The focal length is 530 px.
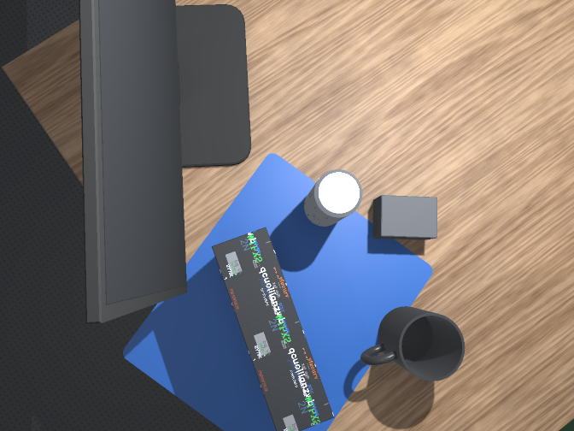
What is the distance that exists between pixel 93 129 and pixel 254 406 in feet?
1.63

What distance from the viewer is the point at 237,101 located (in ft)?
2.32

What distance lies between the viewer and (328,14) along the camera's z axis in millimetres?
737

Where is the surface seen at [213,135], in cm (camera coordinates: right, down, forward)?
(-9.6, -10.5, 70.1)

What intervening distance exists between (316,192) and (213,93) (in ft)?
0.75

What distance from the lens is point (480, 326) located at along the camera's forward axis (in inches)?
27.82

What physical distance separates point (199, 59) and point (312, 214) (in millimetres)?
261

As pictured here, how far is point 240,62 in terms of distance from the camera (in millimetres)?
713

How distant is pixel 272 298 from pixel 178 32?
392 millimetres

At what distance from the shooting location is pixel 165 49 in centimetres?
52.8

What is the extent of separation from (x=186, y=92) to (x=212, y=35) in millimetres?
86

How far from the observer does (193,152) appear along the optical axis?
69.7 centimetres

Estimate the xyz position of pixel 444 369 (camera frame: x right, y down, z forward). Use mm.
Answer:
(181, 177, 614)

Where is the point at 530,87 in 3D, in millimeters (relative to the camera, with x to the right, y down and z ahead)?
(340, -178, 743)

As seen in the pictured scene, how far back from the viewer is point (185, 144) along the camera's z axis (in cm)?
69.8

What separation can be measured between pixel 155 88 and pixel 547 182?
0.55 meters

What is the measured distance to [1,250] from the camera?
1340 millimetres

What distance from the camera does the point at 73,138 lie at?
700mm
